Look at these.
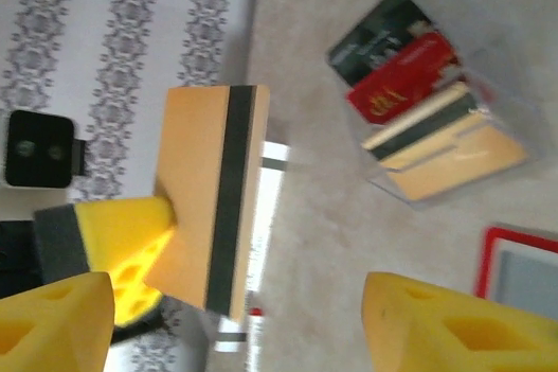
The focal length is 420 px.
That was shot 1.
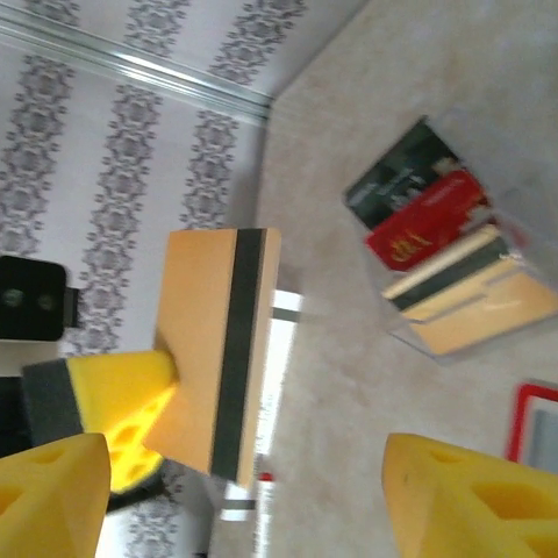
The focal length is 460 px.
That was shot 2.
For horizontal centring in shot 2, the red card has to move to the left.
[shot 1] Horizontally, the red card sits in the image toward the right.
